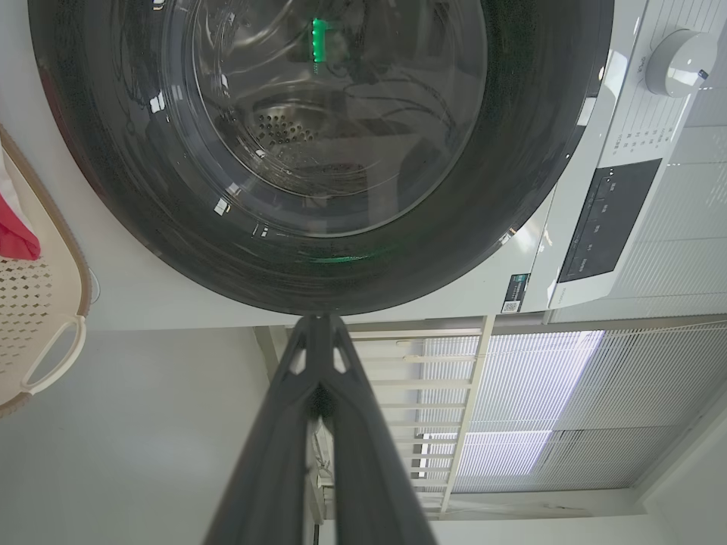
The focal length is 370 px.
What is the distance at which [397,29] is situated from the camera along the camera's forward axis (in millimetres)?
333

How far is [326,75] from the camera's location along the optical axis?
359 millimetres

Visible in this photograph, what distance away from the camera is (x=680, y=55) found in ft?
1.098

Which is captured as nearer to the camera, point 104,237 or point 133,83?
point 133,83

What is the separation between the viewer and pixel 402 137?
0.380 m

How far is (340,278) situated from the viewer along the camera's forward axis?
1.389 feet

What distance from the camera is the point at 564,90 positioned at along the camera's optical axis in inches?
12.29

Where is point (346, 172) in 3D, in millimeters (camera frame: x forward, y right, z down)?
(407, -18, -110)

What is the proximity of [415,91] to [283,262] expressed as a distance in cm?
22.2

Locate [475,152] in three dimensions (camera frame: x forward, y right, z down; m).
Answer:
(0.361, 0.106, -0.114)

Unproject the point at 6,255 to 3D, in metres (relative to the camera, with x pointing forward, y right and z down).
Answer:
(0.371, -0.412, -0.019)

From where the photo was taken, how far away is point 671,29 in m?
0.325

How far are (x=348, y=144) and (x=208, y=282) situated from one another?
0.221 metres

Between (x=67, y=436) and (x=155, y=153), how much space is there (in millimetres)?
504

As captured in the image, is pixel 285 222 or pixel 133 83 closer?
pixel 133 83

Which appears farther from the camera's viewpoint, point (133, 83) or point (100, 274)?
point (100, 274)

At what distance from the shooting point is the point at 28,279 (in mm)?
402

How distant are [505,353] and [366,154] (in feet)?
5.218

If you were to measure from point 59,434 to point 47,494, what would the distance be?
0.272 feet

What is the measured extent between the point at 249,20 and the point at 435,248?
11.56 inches

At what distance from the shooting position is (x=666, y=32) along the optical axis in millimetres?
326
